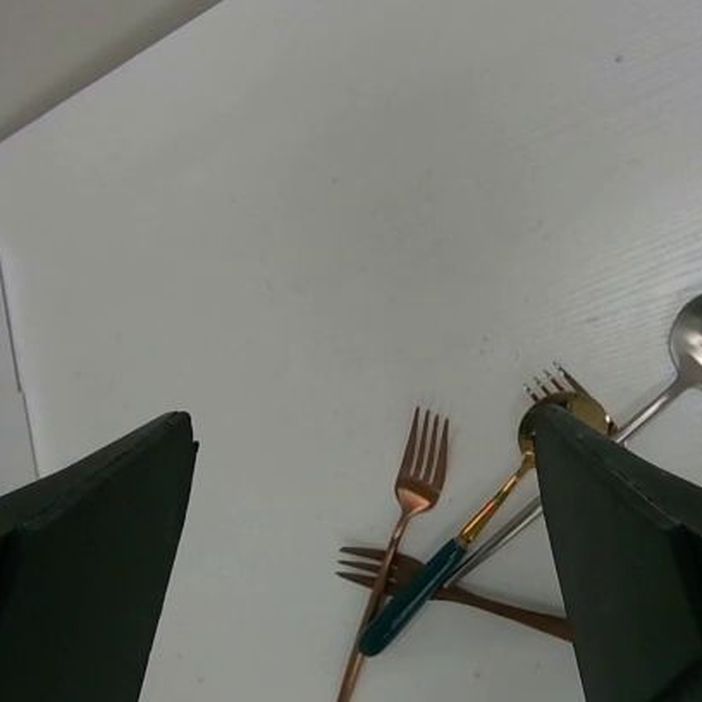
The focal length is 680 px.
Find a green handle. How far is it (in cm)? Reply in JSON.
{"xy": [377, 635], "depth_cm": 36.2}
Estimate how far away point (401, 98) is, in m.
0.41
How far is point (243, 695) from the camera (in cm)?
41.0
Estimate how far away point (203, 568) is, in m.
0.43
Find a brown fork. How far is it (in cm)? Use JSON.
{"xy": [424, 467], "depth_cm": 37.6}
